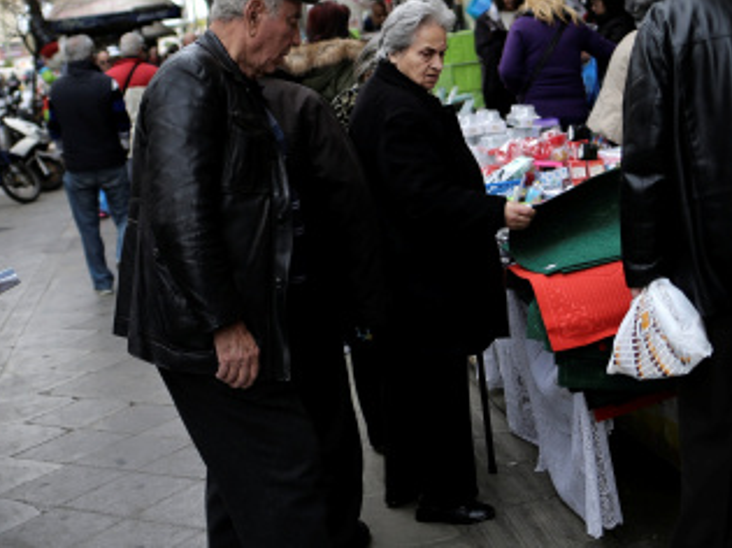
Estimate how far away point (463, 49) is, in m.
9.102
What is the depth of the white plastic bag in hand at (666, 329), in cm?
292.8
